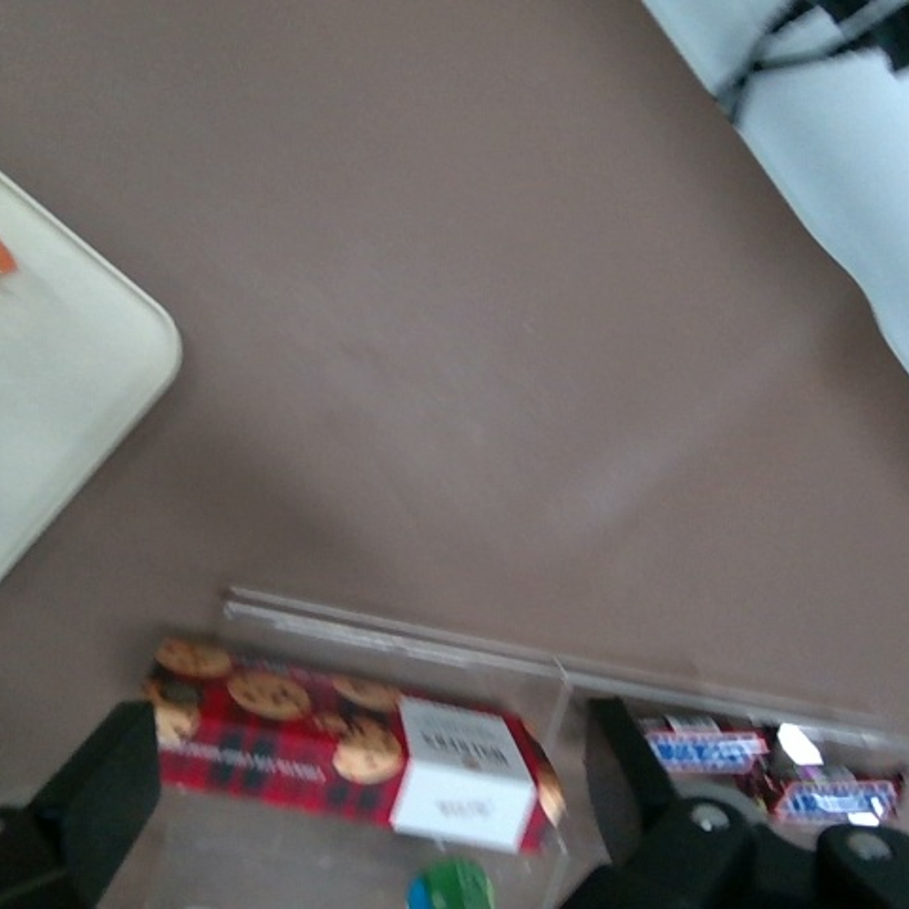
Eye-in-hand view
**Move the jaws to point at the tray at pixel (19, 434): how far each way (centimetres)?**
left by 23.8 and up by 2.9

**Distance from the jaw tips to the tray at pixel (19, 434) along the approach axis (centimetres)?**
29.1

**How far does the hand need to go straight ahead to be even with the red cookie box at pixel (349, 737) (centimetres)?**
22.7

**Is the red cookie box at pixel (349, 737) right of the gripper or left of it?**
left

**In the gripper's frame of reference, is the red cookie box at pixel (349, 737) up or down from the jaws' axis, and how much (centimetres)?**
down by 13.0

